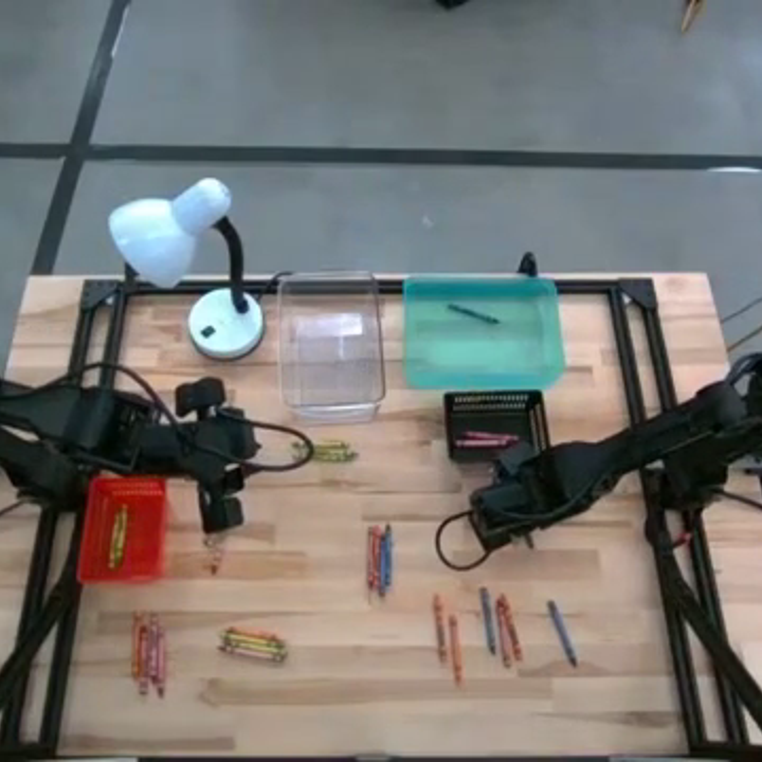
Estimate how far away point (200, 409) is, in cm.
81.7
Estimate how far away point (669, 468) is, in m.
0.916
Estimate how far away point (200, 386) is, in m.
0.818
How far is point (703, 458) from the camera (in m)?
0.854
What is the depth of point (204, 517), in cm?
78.7
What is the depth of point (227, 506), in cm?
77.3
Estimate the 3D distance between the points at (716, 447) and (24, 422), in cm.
78.5
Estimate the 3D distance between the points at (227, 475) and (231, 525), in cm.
6.0
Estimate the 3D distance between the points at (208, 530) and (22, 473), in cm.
28.3
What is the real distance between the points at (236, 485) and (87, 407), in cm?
20.7
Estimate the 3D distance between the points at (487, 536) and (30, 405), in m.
0.597
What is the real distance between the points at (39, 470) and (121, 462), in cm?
27.3
